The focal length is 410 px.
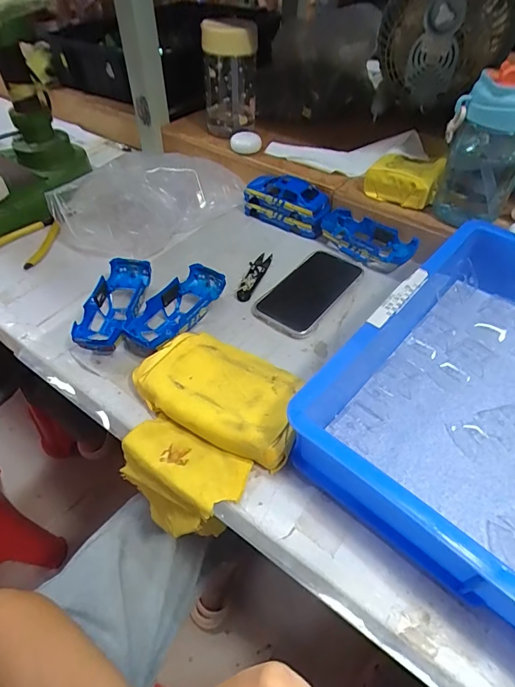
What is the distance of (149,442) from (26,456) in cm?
99.4

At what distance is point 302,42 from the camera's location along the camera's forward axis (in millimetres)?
745

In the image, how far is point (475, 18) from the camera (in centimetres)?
63.2

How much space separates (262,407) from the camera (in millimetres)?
384

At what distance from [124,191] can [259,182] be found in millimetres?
202

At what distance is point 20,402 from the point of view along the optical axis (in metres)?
1.216

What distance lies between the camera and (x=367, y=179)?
58.1cm

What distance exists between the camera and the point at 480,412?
1.333 ft

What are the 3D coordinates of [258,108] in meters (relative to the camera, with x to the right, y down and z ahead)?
(0.002, -0.423, 0.742)

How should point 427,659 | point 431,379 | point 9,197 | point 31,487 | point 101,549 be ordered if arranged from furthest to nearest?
point 31,487
point 9,197
point 101,549
point 431,379
point 427,659

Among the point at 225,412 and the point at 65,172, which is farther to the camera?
the point at 65,172

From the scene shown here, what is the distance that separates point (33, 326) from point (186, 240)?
0.242m

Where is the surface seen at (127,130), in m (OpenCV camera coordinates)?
(-0.251, -0.409, 0.792)

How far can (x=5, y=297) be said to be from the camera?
0.531 metres

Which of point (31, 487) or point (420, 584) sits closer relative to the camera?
point (420, 584)

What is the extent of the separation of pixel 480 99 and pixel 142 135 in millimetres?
593

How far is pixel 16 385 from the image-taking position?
74.0 centimetres

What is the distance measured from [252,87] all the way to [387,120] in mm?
259

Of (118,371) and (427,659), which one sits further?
(118,371)

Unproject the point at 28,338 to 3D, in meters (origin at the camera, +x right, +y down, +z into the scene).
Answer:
(-0.269, -0.005, 0.483)

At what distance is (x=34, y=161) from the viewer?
2.211ft

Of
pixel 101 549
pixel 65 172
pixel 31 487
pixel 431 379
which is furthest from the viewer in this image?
pixel 31 487

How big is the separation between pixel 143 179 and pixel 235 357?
300 millimetres
